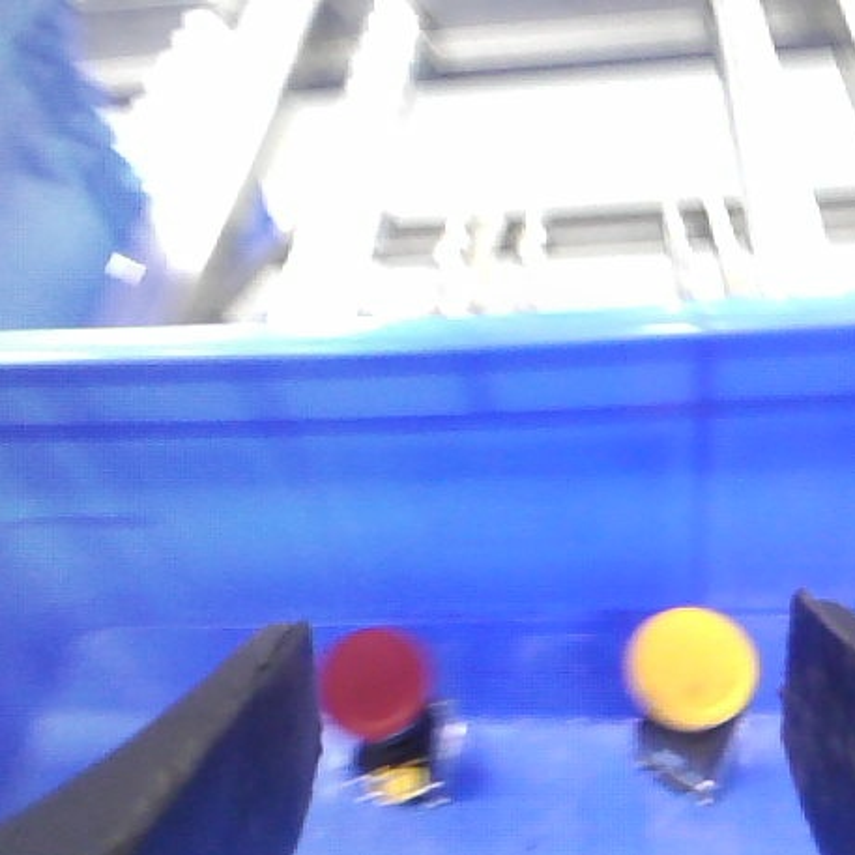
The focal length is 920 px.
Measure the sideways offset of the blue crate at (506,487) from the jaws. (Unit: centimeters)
Left: 1.3 centimeters.
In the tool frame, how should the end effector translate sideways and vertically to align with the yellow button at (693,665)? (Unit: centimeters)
Right: 4.6 centimeters, down: 9.9 centimeters.
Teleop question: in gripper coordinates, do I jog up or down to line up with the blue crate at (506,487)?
Down.
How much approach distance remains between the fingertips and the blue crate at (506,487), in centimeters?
About 19.6 centimeters.
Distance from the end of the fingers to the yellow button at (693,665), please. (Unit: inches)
About 7.2 inches.
